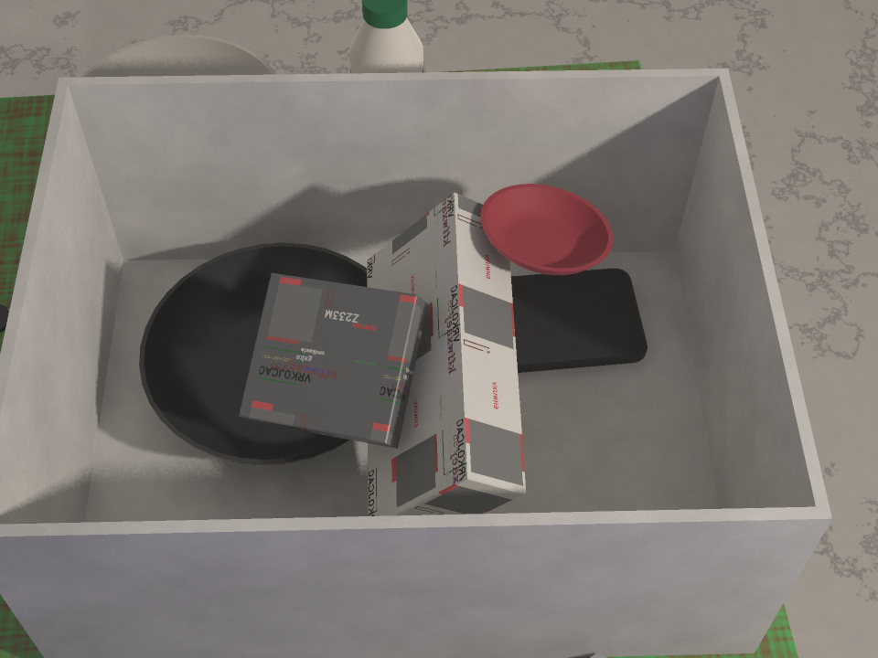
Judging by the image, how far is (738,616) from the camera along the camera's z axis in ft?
2.209

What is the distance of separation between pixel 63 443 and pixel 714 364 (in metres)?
0.392

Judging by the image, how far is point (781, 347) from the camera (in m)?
0.636

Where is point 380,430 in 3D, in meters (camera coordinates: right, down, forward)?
(-0.032, 0.055, 0.680)

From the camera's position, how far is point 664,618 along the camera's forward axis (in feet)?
2.207

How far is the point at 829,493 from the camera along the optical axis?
1832 mm

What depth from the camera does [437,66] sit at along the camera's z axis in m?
2.345

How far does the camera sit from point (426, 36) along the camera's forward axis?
2.393 m

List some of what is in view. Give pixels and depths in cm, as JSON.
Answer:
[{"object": "bowl", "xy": [546, 228], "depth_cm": 74.5}]

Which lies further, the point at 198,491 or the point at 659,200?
the point at 659,200

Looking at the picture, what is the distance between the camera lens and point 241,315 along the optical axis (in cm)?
83.7

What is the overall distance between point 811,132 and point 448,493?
178.6cm

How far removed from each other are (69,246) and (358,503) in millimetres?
231

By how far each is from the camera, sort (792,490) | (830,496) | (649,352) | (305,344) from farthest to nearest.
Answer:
1. (830,496)
2. (649,352)
3. (305,344)
4. (792,490)

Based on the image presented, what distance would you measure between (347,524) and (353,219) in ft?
1.042

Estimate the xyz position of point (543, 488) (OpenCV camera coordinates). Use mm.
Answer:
(65, 99, 776)

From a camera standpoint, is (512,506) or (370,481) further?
(512,506)

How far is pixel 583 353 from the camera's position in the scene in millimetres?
825
